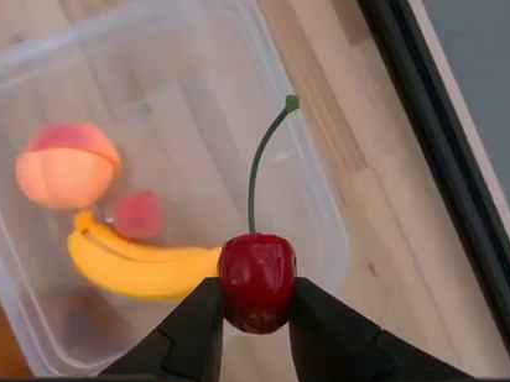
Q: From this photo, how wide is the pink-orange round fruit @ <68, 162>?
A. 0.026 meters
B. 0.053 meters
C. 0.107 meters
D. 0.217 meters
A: B
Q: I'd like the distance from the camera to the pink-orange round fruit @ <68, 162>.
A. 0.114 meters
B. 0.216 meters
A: B
